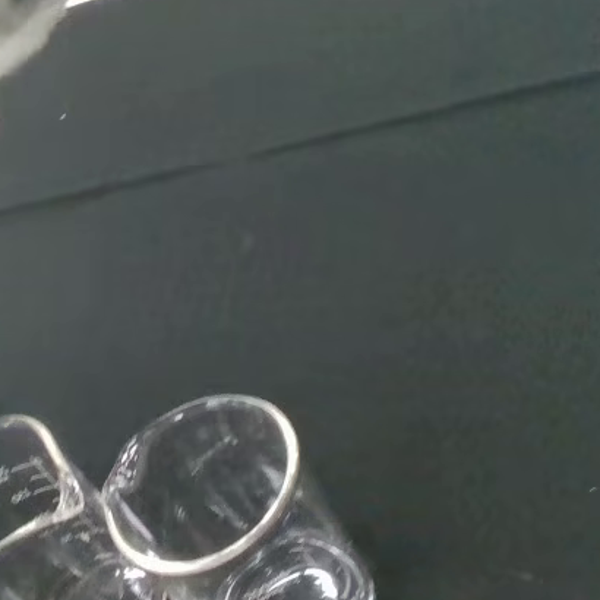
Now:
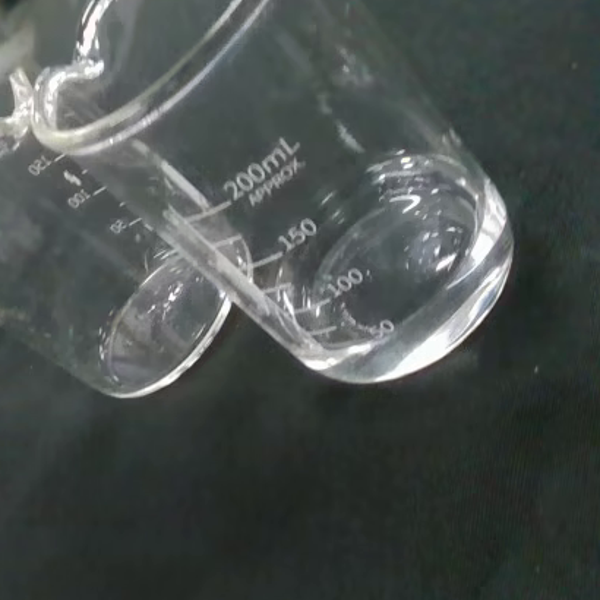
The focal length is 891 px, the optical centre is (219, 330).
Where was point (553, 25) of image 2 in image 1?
[381, 434]
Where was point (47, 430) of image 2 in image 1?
out of view
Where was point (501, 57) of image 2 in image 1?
[348, 449]
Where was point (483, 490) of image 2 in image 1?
out of view
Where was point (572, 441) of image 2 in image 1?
out of view
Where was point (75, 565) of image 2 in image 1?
out of view
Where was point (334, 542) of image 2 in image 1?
out of view
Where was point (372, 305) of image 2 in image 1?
out of view
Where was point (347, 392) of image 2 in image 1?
out of view
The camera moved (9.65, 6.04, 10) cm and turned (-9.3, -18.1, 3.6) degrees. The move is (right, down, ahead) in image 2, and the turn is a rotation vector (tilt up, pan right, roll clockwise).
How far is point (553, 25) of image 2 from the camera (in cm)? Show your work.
In image 1: (381, 434)
Lens distortion: small
With the camera's turn undone = (381, 434) rotated by (9.3, 18.1, -3.6) degrees = (702, 270)
Shift in y = 270 - 25 = 245 px
Pixels from centre = 270 - 330 = -60 px
Depth = (focal length * move down - pixels from centre * move ahead) / shift = (891 * 6.04 - (-60) * 10) / 245 = (5381.64 - (-600)) / 245 = 5981.64 / 245 = 24.4 cm
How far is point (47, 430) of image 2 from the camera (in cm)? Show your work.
In image 1: out of view, so can't triangulate
Depth: about 29.9 cm
